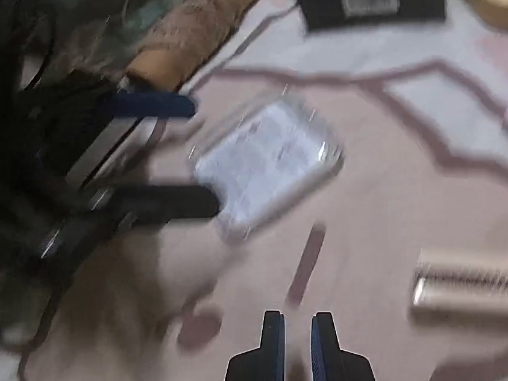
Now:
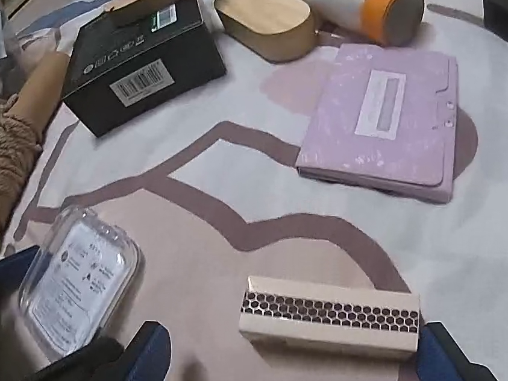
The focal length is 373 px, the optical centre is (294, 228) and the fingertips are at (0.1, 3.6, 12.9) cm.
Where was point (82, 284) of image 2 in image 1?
[270, 161]
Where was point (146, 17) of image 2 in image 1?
out of view
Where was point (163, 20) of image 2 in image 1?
out of view
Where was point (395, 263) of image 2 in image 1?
out of view
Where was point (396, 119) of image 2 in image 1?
out of view
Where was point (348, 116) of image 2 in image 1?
out of view
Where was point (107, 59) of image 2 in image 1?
out of view
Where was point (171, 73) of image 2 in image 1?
[400, 2]
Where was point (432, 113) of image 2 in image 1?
out of view
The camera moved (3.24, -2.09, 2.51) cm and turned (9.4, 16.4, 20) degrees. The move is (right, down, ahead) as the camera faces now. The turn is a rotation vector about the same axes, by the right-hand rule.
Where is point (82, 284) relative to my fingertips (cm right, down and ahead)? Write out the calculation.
Same point in image 1: (270, 161)
Lens distortion: too large to triangulate
Depth by eye: about 16.2 cm
Right of the camera: about -10.5 cm
Down from the camera: about 2.8 cm
Offset = (right, down, depth) - fingertips = (-10.5, 2.8, 16.2) - (0.1, 3.6, 12.9) = (-10.6, -0.8, 3.3) cm
If I closed now, would that point be between the fingertips? no
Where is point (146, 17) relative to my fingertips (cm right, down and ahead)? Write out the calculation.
Same point in image 1: out of view, so can't triangulate
Depth by eye: about 19.9 cm
Right of the camera: about -9.6 cm
Down from the camera: about -13.7 cm
Offset = (right, down, depth) - fingertips = (-9.6, -13.7, 19.9) - (0.1, 3.6, 12.9) = (-9.7, -17.3, 7.0) cm
If I closed now, would that point be between the fingertips? no
